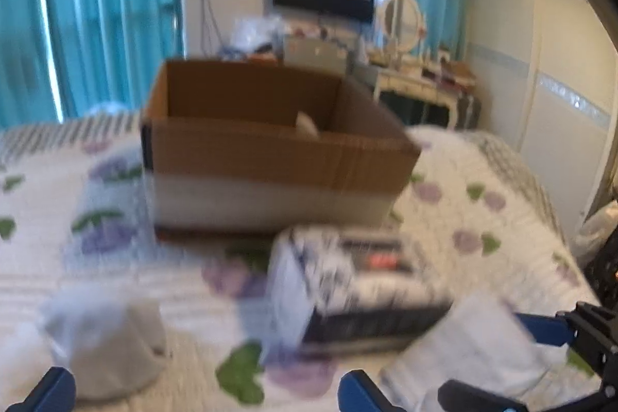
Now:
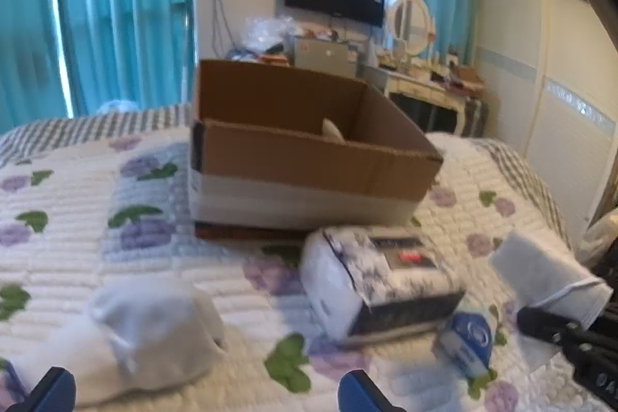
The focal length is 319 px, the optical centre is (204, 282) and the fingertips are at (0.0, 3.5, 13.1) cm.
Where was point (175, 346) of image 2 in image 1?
[111, 355]
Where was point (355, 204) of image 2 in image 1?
[325, 202]
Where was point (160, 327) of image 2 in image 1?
[94, 336]
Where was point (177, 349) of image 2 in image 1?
[114, 358]
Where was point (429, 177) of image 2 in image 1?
[406, 171]
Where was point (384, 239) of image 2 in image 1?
[357, 241]
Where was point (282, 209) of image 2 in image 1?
[244, 209]
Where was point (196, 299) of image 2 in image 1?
[132, 307]
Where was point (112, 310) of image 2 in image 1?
[51, 318]
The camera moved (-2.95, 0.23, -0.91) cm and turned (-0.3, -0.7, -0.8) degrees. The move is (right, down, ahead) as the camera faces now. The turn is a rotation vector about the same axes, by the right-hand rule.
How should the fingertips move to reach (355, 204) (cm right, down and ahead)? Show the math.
Same point in image 1: (325, 202)
Lens distortion: too large to triangulate
Estimated depth ≈ 23.7 cm
Right of the camera ≈ 12.5 cm
Down from the camera ≈ -6.4 cm
From the fingertips = (right, down, depth) - fingertips = (12.5, -6.4, 23.7) - (0.0, 3.5, 13.1) = (12.5, -9.9, 10.6) cm
Between the fingers? no
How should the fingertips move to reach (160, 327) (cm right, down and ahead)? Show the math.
Same point in image 1: (94, 336)
Lens distortion: too large to triangulate
Estimated depth ≈ 15.3 cm
Right of the camera = (x - centre x) × depth / focal length = (160 - 204) × 15.3 / 319 = -2.1 cm
Down from the camera = (y - centre y) × depth / focal length = (327 - 282) × 15.3 / 319 = 2.2 cm
From the fingertips = (right, down, depth) - fingertips = (-2.1, 2.2, 15.3) - (0.0, 3.5, 13.1) = (-2.1, -1.3, 2.2) cm
Between the fingers? no
